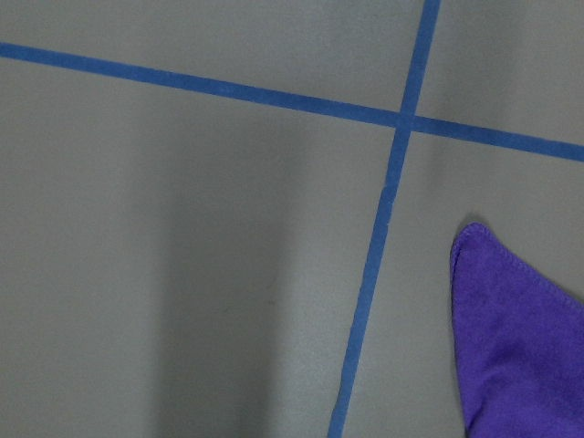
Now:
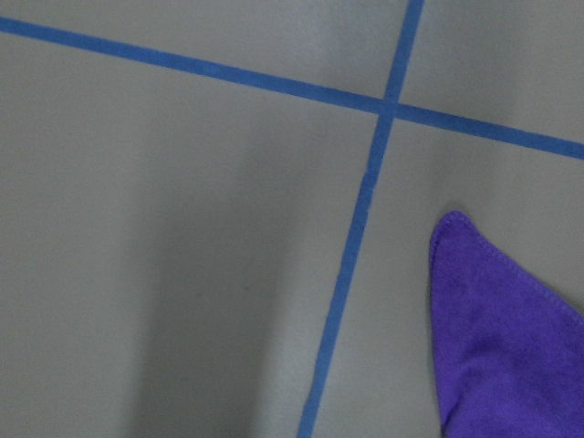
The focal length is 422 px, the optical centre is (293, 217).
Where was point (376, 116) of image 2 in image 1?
[393, 129]
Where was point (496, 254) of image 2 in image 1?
[518, 263]
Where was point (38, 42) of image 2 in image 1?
[53, 69]
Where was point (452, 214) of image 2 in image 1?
[472, 226]
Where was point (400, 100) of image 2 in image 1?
[416, 113]
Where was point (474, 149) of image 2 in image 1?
[494, 159]
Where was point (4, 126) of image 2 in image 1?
[25, 154]
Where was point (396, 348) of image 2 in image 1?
[419, 356]
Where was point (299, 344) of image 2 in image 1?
[324, 355]
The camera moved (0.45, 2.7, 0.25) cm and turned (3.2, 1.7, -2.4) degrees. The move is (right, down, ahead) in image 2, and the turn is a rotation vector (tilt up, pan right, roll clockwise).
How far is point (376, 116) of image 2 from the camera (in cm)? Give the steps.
Match in image 1: (393, 129)
Lens distortion: small
Corrected for the turn = (393, 129) rotated by (-3.2, -1.7, 2.4) degrees = (382, 158)
Disparity in y = 158 - 116 = 42 px
Pixels from centre = 158 - 217 = -59 px
Depth = (focal length · move down - pixels from centre · move ahead) / disparity = (422 · 2.7 - (-59) · 0.25) / 42 = (1139.4 - (-14.75)) / 42 = 1154.15 / 42 = 27.5 cm
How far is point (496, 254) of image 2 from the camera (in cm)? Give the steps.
Match in image 1: (518, 263)
Lens distortion: small
Corrected for the turn = (518, 263) rotated by (-3.2, -1.7, 2.4) degrees = (501, 295)
Disparity in y = 295 - 254 = 41 px
Pixels from centre = 295 - 217 = 78 px
Depth = (focal length · move down - pixels from centre · move ahead) / disparity = (422 · 2.7 - 78 · 0.25) / 41 = (1139.4 - 19.5) / 41 = 1119.9 / 41 = 27.3 cm
